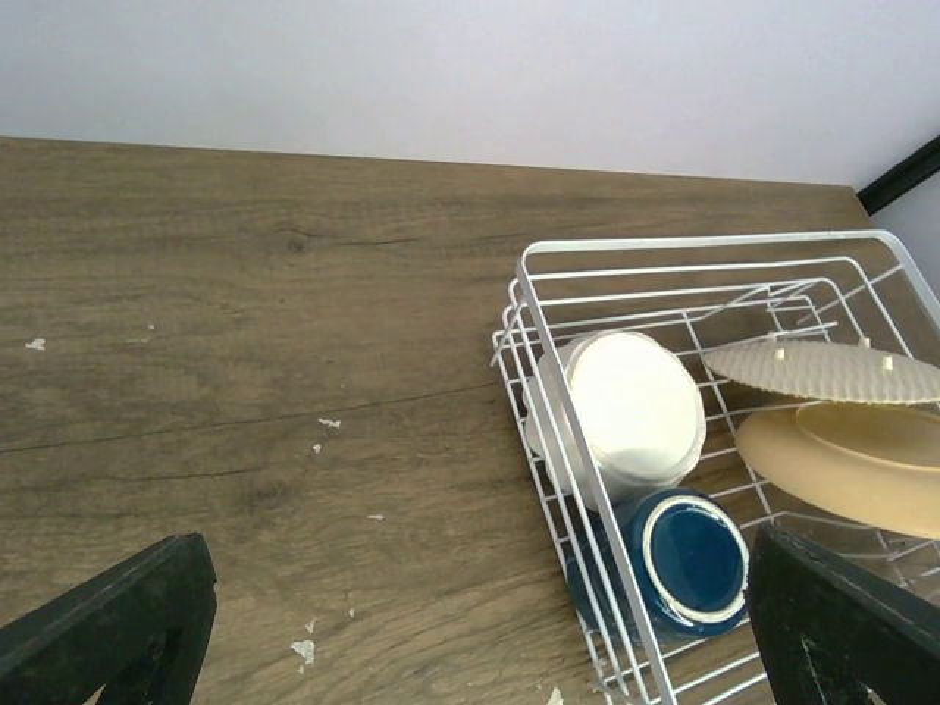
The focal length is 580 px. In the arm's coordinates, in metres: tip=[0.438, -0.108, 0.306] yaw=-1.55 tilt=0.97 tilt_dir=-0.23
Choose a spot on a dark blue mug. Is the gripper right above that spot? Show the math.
Dark blue mug: at (686, 550)
Going straight down, the gripper lands at: (315, 635)
Offset right in the picture ≈ 0.194 m
Offset up in the picture ≈ 0.041 m
Picture right, in the arm's axes = (cos(yaw), sin(yaw)) = (cos(-1.55), sin(-1.55)) = (0.021, -1.000)
Picture up, in the arm's axes = (-sin(yaw), cos(yaw)) = (1.000, 0.021)
Move = offset right × picture right + offset up × picture up = 0.194 × (0.021, -1.000) + 0.041 × (1.000, 0.021) = (0.045, -0.193) m
Target = tip + move = (0.438, -0.108) + (0.045, -0.193) = (0.483, -0.301) m
Distance to move = √(0.045² + (-0.193)²) = 0.198 m
Lined up (within 0.02 m)? 0.198 ≥ 0.02, so no
